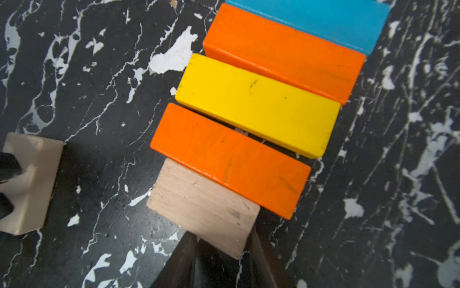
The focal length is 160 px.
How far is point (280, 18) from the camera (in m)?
0.097
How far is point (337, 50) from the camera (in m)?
0.090
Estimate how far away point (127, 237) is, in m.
0.106
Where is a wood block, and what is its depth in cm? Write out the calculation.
Position in the image: (197, 203)
Edge pixels: (155, 184), (249, 233)
Apparent size = sqrt((249 - 155)^2 + (233 - 184)^2) = 106 px
Actual size: about 5.8 cm
Distance = focal length * actual size / apparent size = 160 * 5.8 / 106 = 8.8 cm
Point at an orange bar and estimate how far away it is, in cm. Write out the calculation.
Position in the image: (248, 167)
Edge pixels: (159, 123), (300, 194)
Apparent size = sqrt((300 - 159)^2 + (194 - 123)^2) = 158 px
Actual size: about 8.7 cm
Distance = focal length * actual size / apparent size = 160 * 8.7 / 158 = 8.8 cm
